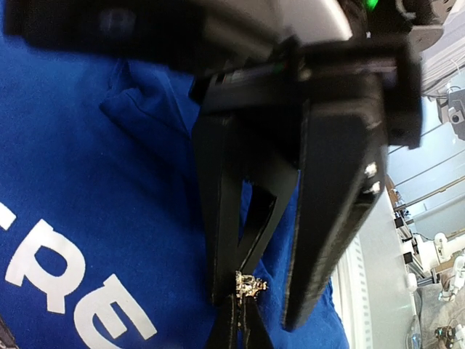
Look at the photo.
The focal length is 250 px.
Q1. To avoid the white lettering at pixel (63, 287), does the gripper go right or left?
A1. Right

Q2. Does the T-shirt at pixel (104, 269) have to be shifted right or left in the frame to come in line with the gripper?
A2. Right

